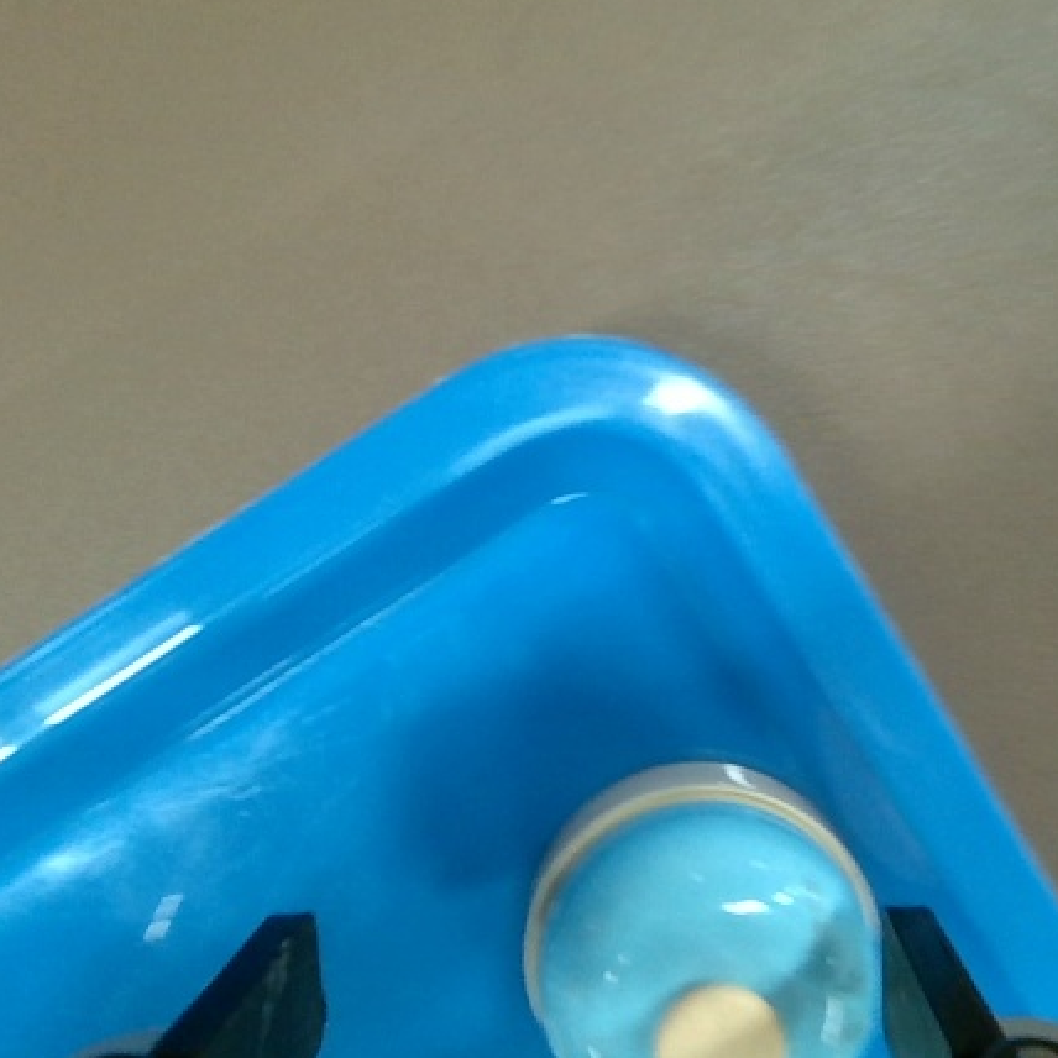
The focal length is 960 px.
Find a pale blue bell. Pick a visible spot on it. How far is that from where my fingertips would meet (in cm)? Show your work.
Where the fingertips would meet: pixel (600, 928), depth: about 16.4 cm
Pale blue bell: pixel (703, 952), depth: about 14.2 cm
Ahead = object depth - fingertip depth = 14.2 - 16.4 = -2.2 cm
Right of the fingertips: about 1.7 cm
Down from the fingertips: about -0.4 cm
Straight-line distance = sqrt(ahead^2 + right^2 + down^2) = sqrt((-2.2)^2 + 1.7^2 + (-0.4)^2) = 2.8 cm
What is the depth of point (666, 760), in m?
0.18
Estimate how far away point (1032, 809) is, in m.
0.19
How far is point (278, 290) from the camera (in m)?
0.17
